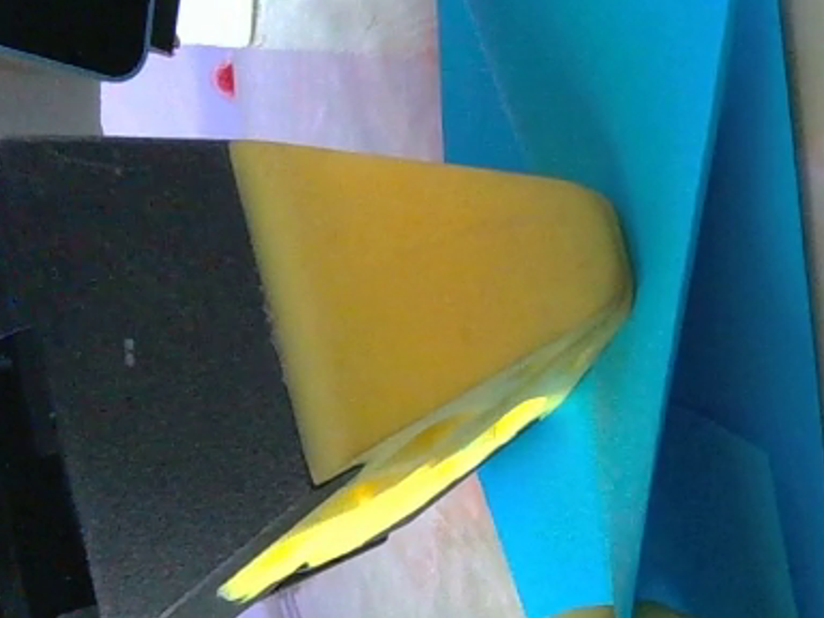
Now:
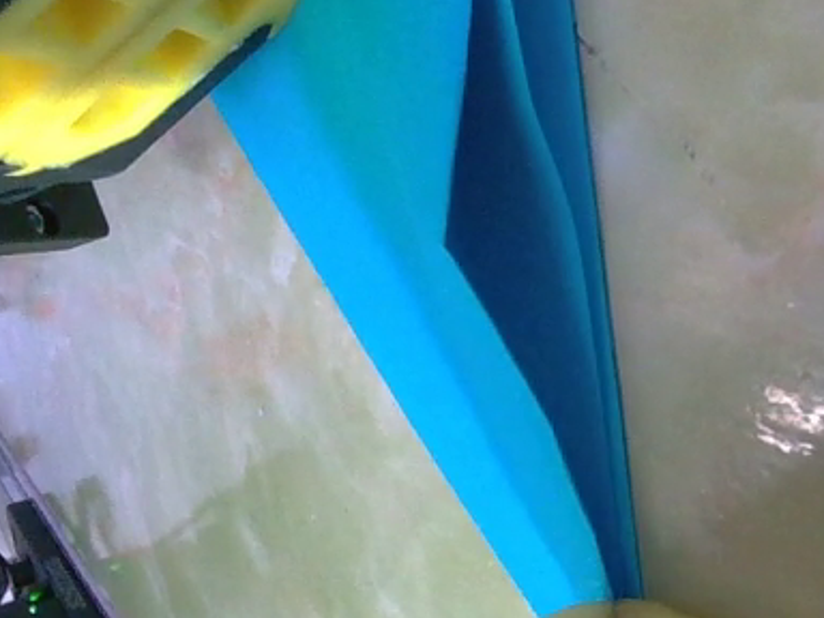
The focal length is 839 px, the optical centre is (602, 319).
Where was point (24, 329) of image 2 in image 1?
hidden
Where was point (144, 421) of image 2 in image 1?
out of view
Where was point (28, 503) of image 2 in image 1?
out of view
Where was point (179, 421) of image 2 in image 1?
out of view
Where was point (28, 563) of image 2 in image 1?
out of view
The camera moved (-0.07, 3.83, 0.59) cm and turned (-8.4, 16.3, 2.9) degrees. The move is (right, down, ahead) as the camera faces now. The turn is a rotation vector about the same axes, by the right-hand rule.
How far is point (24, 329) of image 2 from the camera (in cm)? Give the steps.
Same point in image 1: hidden, so can't triangulate
Depth ≈ 33.9 cm
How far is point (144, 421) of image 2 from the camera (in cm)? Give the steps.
Same point in image 1: out of view, so can't triangulate
Depth ≈ 23.1 cm
